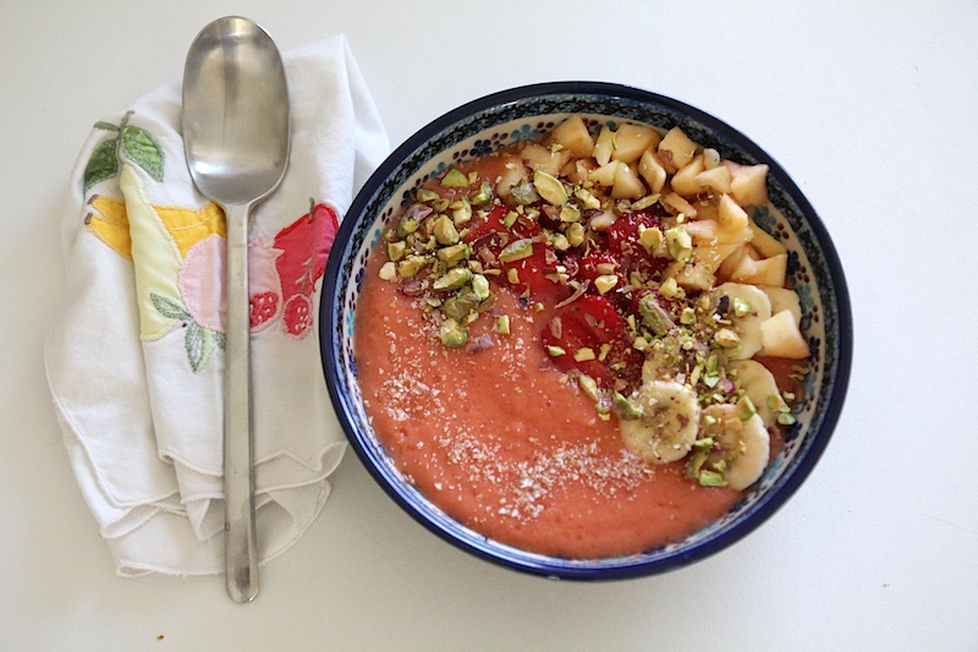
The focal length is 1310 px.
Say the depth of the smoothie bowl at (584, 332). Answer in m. approx. 0.424 meters
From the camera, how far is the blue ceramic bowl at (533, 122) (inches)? approx. 17.4 inches
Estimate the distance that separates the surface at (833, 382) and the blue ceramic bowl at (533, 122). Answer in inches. approx. 5.1 inches
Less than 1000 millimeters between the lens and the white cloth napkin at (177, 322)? yes
